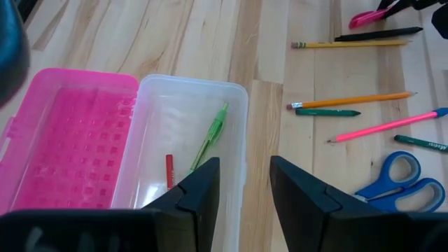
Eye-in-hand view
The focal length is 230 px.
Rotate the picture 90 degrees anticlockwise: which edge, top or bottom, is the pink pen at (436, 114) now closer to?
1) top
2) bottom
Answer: 1
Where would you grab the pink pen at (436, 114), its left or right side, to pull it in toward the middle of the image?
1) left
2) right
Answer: 1
